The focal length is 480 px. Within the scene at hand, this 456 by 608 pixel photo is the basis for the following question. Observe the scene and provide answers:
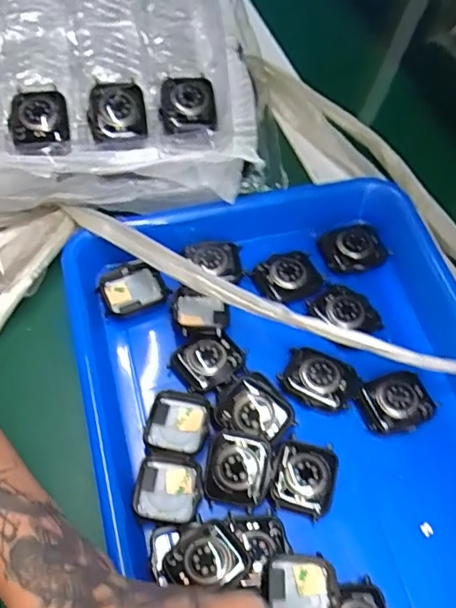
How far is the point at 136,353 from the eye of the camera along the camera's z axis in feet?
1.16

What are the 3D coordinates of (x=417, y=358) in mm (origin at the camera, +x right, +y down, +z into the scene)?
(108, 38, 299)

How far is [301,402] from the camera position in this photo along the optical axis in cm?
31.2

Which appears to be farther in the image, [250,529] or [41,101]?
[41,101]

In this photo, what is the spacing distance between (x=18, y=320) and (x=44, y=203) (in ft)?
0.29

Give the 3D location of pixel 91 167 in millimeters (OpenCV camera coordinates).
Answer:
(-93, -83, 345)

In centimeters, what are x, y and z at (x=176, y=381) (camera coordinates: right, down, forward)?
(-3.6, 5.6, 32.5)

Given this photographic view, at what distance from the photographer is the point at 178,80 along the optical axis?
0.38 m

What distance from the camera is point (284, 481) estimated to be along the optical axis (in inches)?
10.72

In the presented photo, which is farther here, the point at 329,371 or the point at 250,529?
the point at 329,371

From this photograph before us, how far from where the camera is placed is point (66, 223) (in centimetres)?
37.0

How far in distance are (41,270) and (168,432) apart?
14.8 cm

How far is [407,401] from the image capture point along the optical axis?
31.1 cm

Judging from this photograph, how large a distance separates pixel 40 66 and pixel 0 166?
88 mm

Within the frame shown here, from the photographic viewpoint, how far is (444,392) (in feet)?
1.04

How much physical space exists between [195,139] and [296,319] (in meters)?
0.14

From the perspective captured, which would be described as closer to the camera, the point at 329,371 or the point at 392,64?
the point at 329,371

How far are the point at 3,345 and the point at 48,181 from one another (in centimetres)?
11.4

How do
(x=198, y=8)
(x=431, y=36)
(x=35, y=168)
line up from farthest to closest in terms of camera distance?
1. (x=431, y=36)
2. (x=198, y=8)
3. (x=35, y=168)

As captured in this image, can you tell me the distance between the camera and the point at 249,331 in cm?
33.2

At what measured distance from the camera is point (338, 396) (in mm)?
312

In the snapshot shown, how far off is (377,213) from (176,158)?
0.494ft

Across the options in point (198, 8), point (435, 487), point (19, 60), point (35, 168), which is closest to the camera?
point (435, 487)
